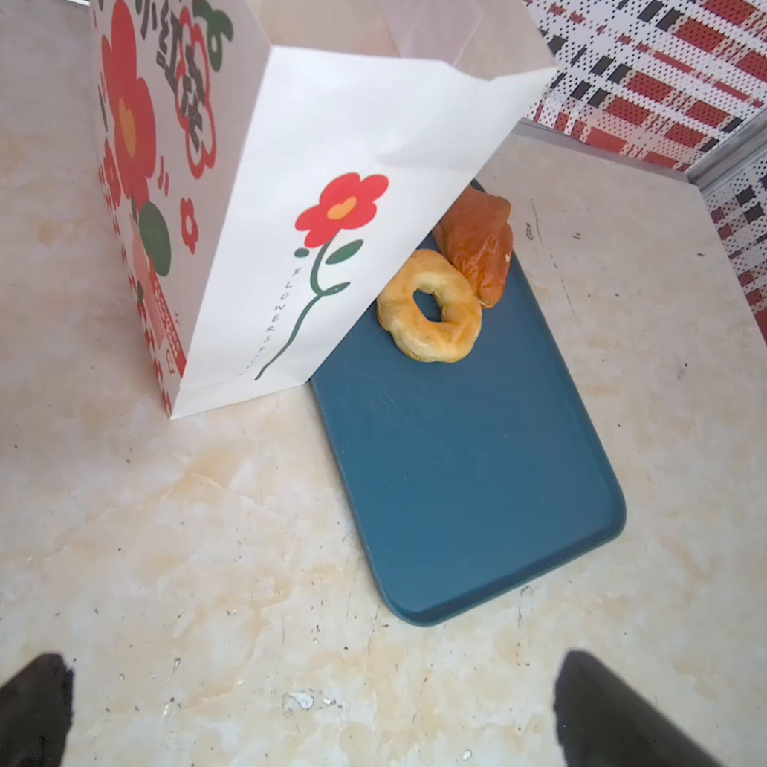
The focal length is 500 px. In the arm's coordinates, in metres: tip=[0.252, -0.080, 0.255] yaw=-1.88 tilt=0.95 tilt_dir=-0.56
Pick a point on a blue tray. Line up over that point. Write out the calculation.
Blue tray: pixel (478, 475)
Where the gripper would land: (175, 665)
Error right in the image ≈ 0.234 m
Error up in the image ≈ 0.131 m
Image right, in the arm's axes = (cos(yaw), sin(yaw)) = (cos(-1.88), sin(-1.88)) = (-0.304, -0.953)
Image up, in the arm's axes = (-sin(yaw), cos(yaw)) = (0.953, -0.304)
Move = error right · image right + error up · image up = 0.234 · (-0.304, -0.953) + 0.131 · (0.953, -0.304) = (0.054, -0.263) m
Target = tip + move = (0.252, -0.080) + (0.054, -0.263) = (0.306, -0.343) m
Length of the move = √(0.054² + (-0.263)²) = 0.268 m
Lined up already (within 0.02 m)? 0.268 ≥ 0.02, so no
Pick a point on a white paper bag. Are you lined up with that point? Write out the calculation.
White paper bag: pixel (314, 91)
Where the gripper would land: (175, 665)
Error right in the image ≈ -0.003 m
Error up in the image ≈ 0.139 m
Image right, in the arm's axes = (cos(yaw), sin(yaw)) = (cos(-1.88), sin(-1.88)) = (-0.304, -0.953)
Image up, in the arm's axes = (-sin(yaw), cos(yaw)) = (0.953, -0.304)
Move = error right · image right + error up · image up = -0.003 · (-0.304, -0.953) + 0.139 · (0.953, -0.304) = (0.133, -0.039) m
Target = tip + move = (0.252, -0.080) + (0.133, -0.039) = (0.385, -0.119) m
Length of the move = √(0.133² + (-0.039)²) = 0.139 m
Lined up (within 0.02 m)? 0.139 ≥ 0.02, so no
